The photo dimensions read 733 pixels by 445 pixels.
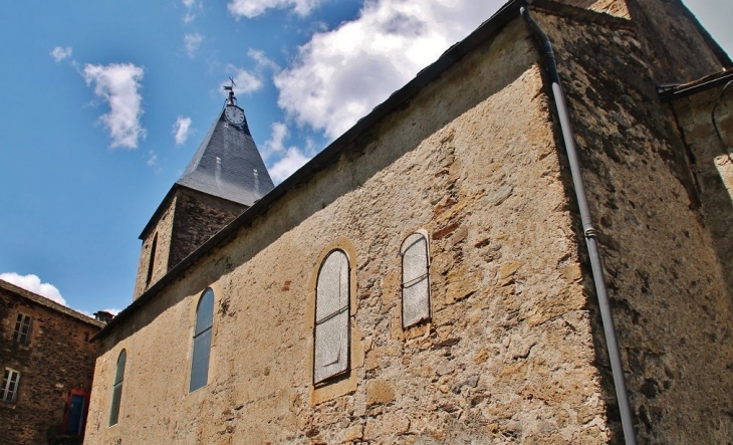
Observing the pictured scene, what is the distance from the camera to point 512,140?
4621 mm

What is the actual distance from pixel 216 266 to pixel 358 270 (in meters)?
3.36

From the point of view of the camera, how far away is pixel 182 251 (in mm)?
16312

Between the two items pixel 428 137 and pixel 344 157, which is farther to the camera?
pixel 344 157

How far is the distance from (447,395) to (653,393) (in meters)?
1.41

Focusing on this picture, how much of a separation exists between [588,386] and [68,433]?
18437 mm

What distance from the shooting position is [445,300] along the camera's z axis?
15.6 ft

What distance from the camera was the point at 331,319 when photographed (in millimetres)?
5984

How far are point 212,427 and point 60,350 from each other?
1379 cm

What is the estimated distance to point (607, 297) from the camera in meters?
3.77

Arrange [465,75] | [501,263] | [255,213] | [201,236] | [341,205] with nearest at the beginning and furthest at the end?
[501,263], [465,75], [341,205], [255,213], [201,236]

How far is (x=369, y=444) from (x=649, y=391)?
231cm

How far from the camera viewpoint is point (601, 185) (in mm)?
4484

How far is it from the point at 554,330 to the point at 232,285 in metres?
5.05

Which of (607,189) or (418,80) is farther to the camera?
(418,80)

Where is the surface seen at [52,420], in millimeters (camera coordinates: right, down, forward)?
(-9319, 5875, 17703)

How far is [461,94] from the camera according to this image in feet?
17.5

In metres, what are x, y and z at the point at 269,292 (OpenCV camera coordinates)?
(-1.16, 0.84, 7.12)

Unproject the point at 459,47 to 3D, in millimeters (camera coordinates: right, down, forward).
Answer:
(815, -1533, 5230)

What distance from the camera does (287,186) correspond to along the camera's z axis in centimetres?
723

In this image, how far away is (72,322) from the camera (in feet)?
63.3

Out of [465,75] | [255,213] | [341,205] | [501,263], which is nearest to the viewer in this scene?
[501,263]

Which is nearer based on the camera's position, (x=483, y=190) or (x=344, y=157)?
(x=483, y=190)
